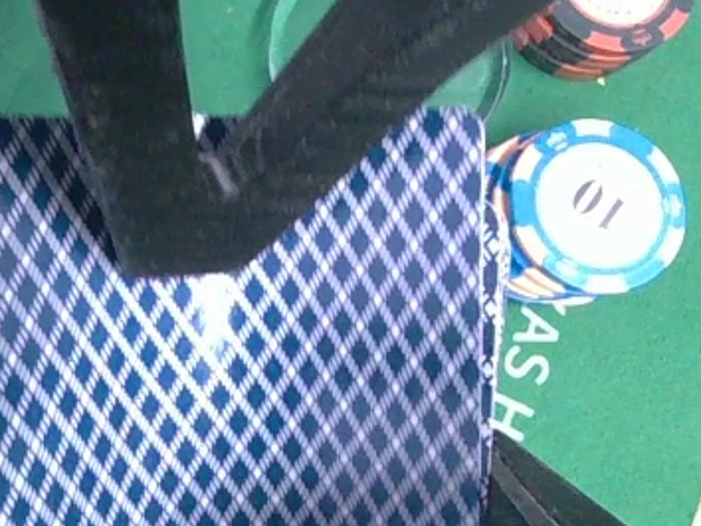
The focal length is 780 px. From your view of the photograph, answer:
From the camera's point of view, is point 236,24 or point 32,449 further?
point 236,24

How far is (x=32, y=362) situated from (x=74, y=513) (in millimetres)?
16

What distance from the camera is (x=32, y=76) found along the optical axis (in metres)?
0.185

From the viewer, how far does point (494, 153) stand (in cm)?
19.1

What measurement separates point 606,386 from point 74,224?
0.156 m

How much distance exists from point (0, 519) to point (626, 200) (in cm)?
15.0

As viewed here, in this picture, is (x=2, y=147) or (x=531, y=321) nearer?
(x=2, y=147)

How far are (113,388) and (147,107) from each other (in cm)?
3.1

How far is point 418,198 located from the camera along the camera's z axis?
0.261 feet

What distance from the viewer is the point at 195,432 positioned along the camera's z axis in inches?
3.13

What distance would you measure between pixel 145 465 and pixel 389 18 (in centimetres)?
5.0

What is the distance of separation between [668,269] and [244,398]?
0.504ft

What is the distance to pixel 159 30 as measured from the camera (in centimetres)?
5.4

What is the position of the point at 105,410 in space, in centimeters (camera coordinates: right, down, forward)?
(-2.5, 1.5, 7.7)

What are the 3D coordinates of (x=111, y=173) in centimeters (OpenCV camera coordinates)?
(-2.1, -0.8, 6.5)

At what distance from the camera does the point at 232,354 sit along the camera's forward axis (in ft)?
0.260

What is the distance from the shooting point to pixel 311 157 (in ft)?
0.241

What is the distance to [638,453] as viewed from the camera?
0.198 metres

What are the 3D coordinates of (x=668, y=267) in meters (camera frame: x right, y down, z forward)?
(0.077, 0.001, 0.205)

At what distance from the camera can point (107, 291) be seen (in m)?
0.076
